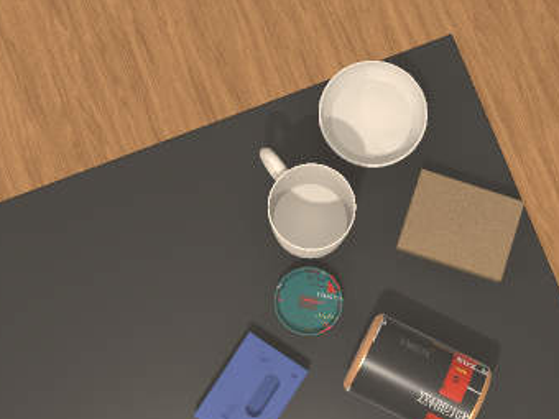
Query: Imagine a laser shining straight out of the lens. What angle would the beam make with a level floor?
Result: 81 deg
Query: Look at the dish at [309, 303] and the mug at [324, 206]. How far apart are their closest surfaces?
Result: 0.009 m
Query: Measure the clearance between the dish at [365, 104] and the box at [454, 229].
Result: 0.017 m
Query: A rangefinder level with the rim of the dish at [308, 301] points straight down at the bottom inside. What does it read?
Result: 0.012 m
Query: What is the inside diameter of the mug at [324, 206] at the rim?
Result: 0.073 m
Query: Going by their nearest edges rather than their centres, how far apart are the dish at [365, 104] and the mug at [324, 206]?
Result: 0.026 m
